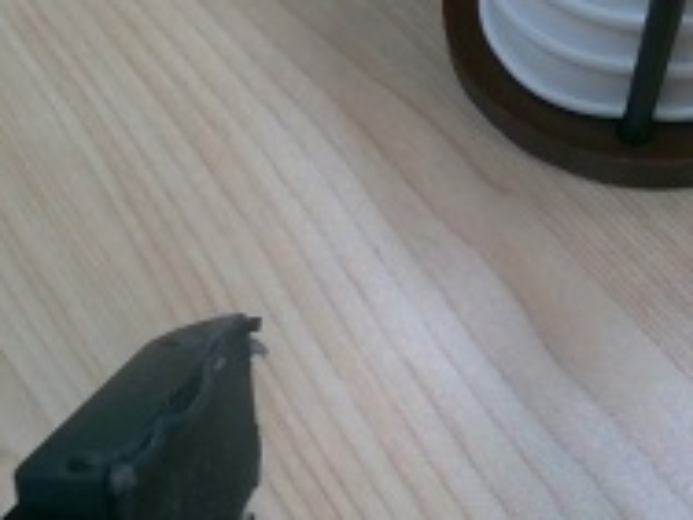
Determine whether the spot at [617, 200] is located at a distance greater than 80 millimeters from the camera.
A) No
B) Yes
B
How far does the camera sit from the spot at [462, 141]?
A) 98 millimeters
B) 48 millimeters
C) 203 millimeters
C
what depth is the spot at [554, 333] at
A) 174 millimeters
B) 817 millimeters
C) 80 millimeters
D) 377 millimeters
A
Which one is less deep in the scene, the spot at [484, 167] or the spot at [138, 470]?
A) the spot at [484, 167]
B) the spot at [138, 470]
B
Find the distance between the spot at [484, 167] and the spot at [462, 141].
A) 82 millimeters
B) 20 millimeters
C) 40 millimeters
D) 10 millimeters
D
